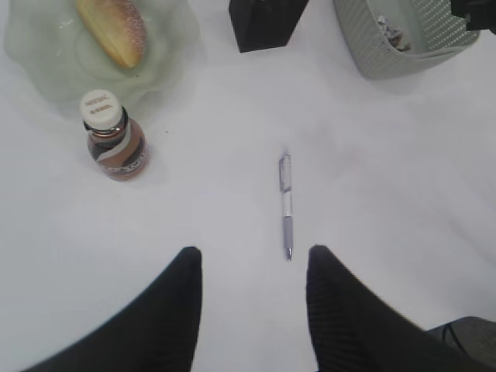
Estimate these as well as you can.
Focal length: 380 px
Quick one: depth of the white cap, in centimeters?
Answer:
31.9
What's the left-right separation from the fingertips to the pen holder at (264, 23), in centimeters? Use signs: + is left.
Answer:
-1.5
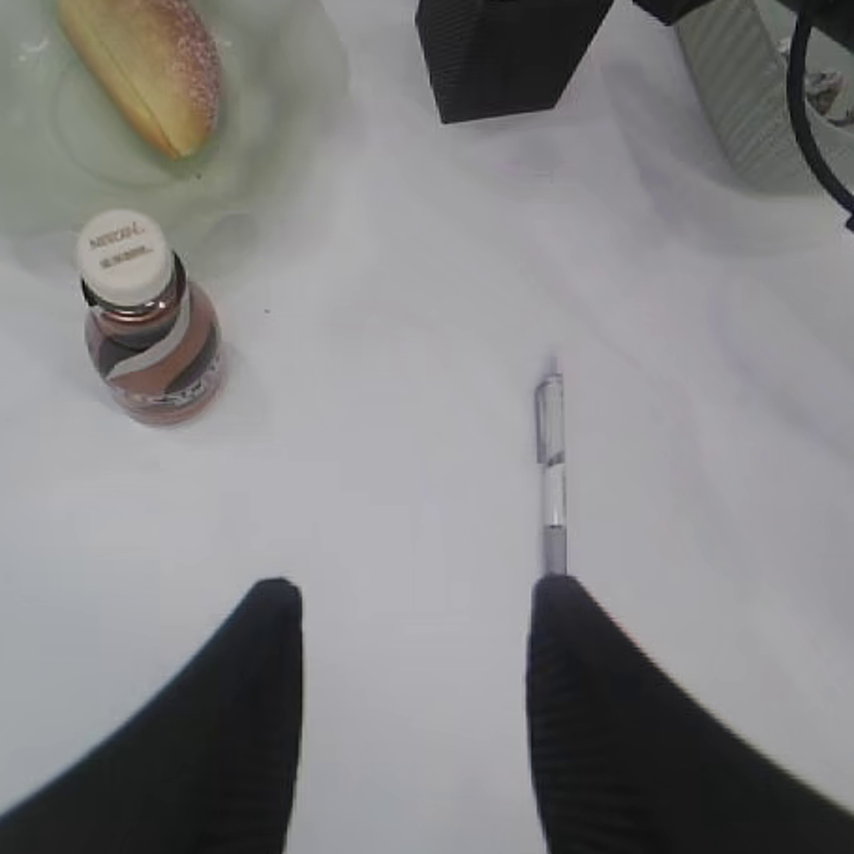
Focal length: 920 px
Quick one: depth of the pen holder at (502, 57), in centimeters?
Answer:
48.5
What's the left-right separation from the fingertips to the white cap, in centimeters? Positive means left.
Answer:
10.2
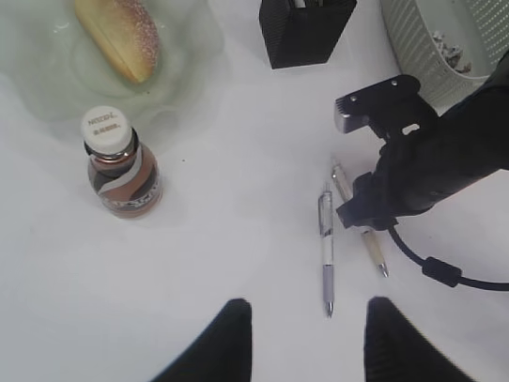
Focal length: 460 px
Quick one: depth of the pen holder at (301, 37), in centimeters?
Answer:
49.7
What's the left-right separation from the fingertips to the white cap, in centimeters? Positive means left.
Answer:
13.8
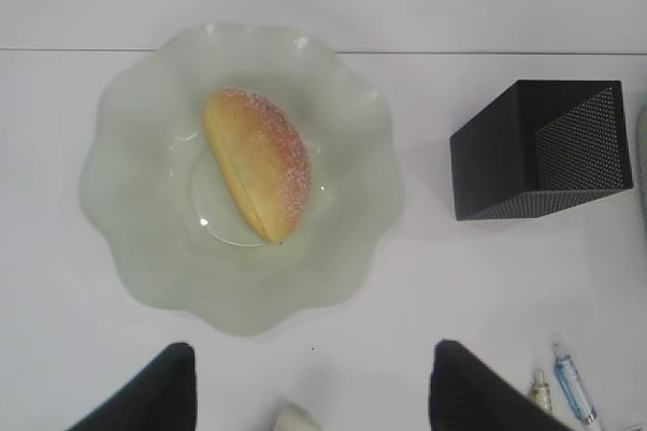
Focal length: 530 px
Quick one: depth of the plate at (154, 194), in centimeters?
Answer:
39.3
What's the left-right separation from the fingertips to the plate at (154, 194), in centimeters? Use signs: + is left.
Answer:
11.5
